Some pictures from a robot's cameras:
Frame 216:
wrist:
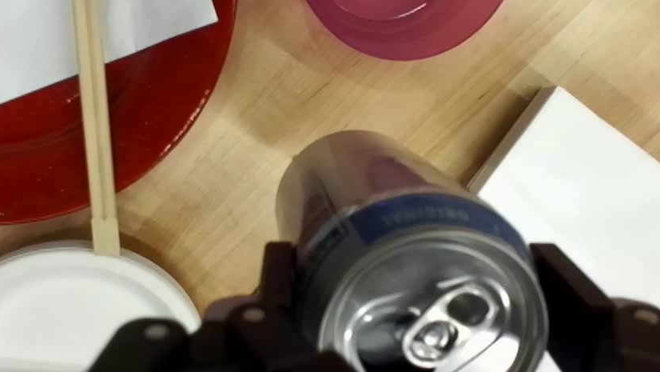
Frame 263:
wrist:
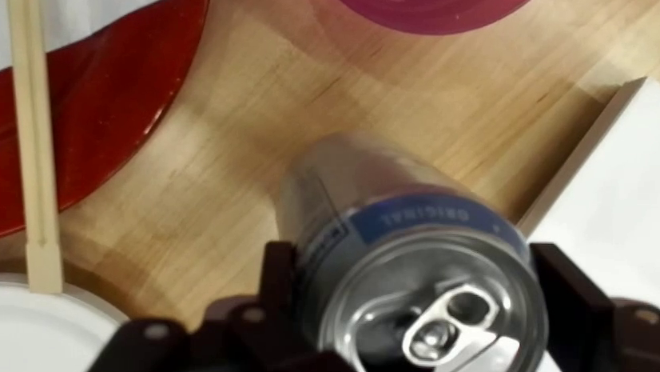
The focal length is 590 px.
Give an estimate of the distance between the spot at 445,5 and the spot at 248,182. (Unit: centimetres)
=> 11.8
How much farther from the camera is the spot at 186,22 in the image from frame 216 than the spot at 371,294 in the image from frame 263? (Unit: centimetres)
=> 16.1
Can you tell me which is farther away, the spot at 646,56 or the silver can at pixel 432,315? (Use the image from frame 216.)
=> spot at 646,56
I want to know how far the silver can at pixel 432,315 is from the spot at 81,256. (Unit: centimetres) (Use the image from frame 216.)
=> 24.2
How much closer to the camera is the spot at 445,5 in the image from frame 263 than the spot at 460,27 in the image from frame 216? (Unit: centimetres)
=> 5.4
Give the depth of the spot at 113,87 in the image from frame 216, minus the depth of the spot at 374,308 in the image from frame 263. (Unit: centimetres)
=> 17.6
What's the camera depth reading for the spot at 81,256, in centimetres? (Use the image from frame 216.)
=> 31.7
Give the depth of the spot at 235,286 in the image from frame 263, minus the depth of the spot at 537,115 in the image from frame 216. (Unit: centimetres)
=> -5.9
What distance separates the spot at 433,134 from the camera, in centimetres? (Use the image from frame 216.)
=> 36.8
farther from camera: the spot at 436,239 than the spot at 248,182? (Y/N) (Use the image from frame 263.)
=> N
